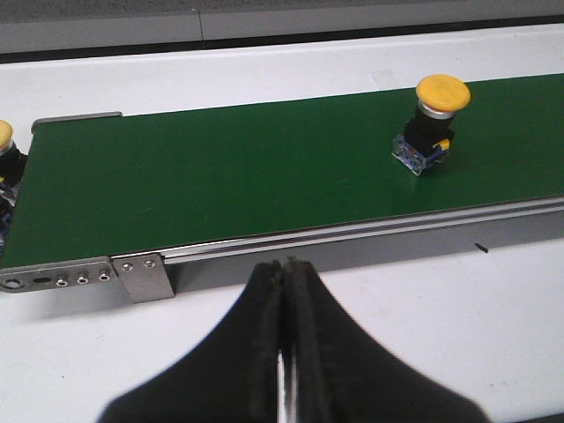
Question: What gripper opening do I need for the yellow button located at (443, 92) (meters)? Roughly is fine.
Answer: 0.04 m

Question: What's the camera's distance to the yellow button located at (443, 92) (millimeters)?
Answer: 315 mm

